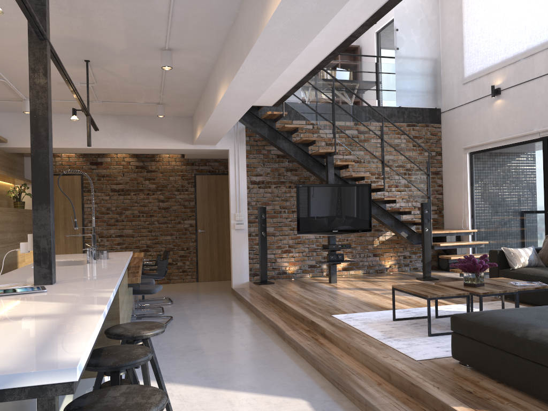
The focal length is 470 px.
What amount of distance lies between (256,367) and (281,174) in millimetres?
4401

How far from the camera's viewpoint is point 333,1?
8.45 feet

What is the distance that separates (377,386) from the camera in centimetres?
319

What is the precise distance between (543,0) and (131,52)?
5.50m

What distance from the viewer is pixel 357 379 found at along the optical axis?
3346 mm

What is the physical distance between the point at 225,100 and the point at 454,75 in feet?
17.4

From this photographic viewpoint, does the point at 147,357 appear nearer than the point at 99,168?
Yes

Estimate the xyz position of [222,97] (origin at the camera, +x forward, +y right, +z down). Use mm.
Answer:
(4564, -492, -1112)

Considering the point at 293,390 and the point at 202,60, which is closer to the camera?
the point at 293,390

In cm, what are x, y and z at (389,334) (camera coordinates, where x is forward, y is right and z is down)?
(412, 100, 106)

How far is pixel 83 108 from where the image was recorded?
14.5 ft

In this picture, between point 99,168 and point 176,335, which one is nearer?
point 176,335

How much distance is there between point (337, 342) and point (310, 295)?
2.09 m

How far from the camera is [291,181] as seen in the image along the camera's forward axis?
796 centimetres

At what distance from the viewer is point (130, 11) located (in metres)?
3.64

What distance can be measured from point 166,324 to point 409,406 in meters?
3.46

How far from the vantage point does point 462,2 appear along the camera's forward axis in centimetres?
803

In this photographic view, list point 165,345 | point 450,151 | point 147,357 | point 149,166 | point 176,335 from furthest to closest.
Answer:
point 149,166, point 450,151, point 176,335, point 165,345, point 147,357

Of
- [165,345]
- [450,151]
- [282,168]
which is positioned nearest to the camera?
[165,345]

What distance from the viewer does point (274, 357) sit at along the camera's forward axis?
13.9 feet

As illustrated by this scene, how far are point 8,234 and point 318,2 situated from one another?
6034 mm

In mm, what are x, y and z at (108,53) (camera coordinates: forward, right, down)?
(4560, -1592, -1528)

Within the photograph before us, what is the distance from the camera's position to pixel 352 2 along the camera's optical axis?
3.59 metres
